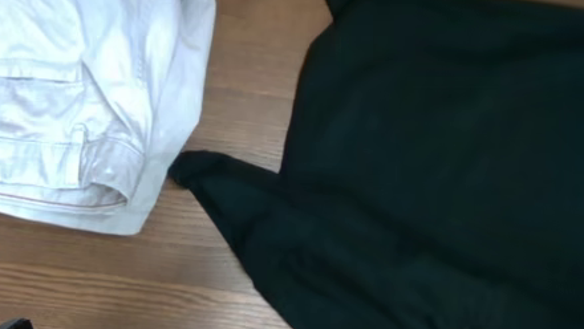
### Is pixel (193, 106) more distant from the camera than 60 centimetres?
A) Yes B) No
B

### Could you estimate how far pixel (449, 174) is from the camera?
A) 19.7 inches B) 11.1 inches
A

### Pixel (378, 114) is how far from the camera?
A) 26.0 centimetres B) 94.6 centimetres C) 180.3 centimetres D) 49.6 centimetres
D

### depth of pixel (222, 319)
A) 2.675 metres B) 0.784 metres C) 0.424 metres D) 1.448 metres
C

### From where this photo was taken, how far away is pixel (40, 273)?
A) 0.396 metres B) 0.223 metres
A

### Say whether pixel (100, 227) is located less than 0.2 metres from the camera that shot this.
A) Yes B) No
B

